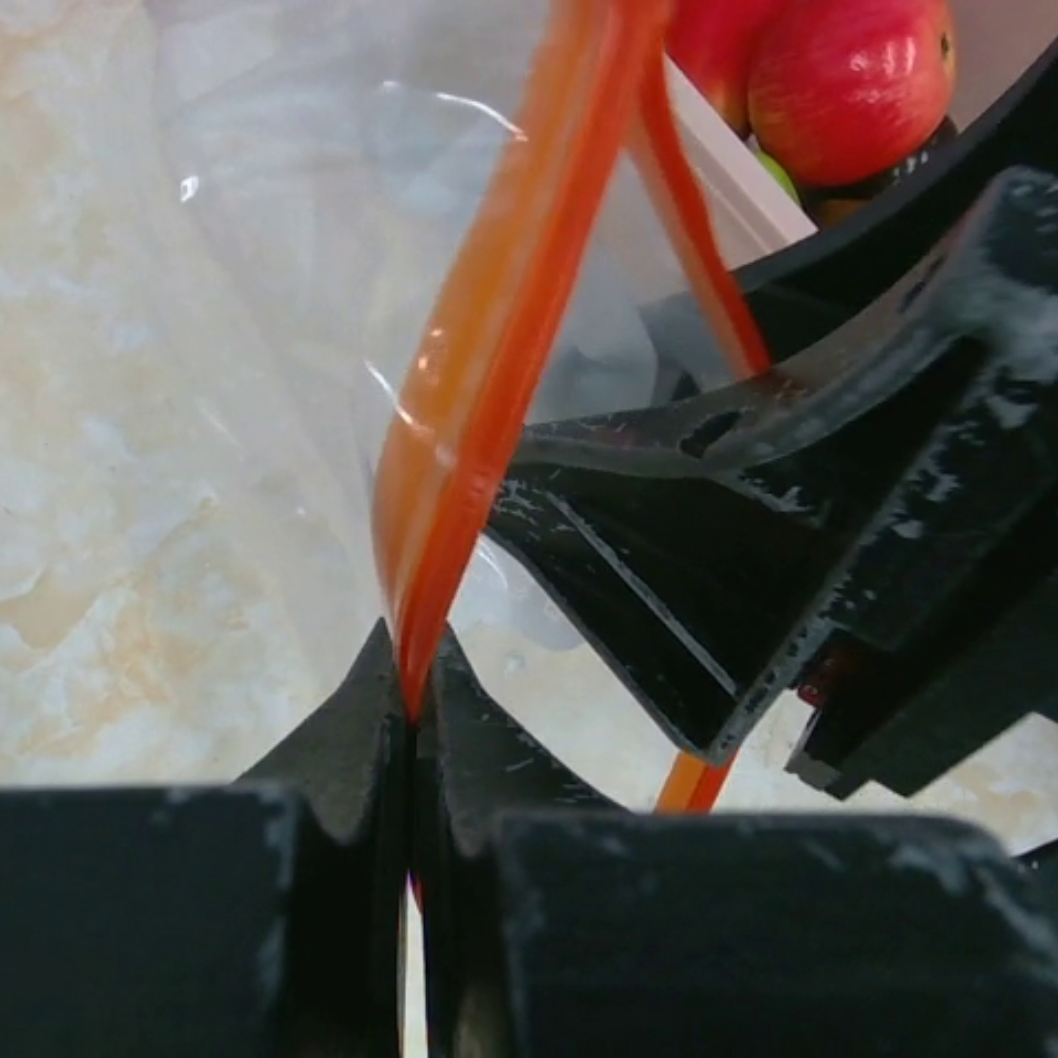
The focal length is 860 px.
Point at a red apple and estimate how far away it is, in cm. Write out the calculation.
Position in the image: (849, 76)
Opposite edges: (750, 93), (951, 93)
Size in the image = 951 - 750 = 201 px
Real size: about 7.6 cm
Distance = focal length * real size / size in the image = 860 * 7.6 / 201 = 32.5 cm
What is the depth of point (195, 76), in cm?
39.3
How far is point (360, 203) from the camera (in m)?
0.40
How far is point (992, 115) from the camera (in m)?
0.11
